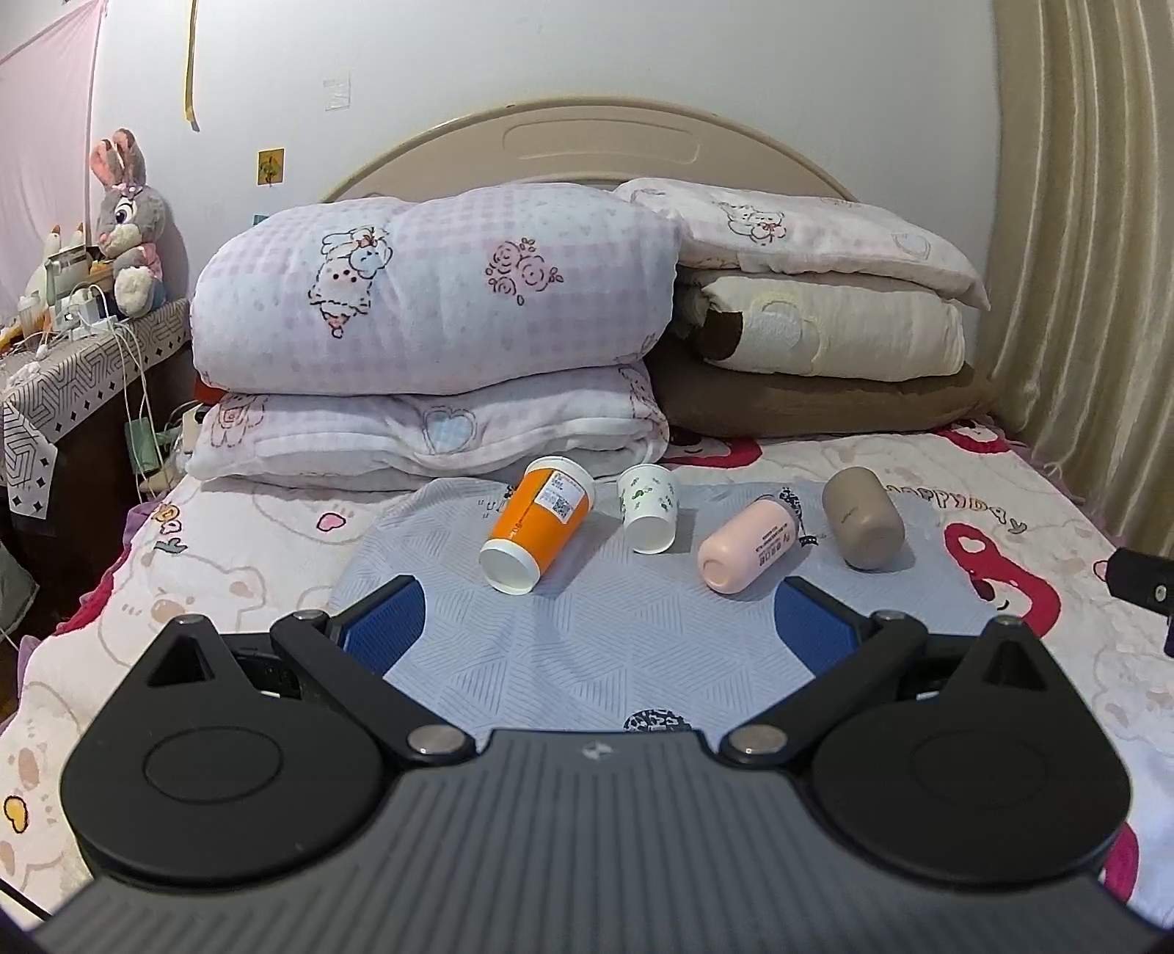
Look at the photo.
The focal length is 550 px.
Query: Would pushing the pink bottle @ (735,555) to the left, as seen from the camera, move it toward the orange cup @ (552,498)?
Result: yes
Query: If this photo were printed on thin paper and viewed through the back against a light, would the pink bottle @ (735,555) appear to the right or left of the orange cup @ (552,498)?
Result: left
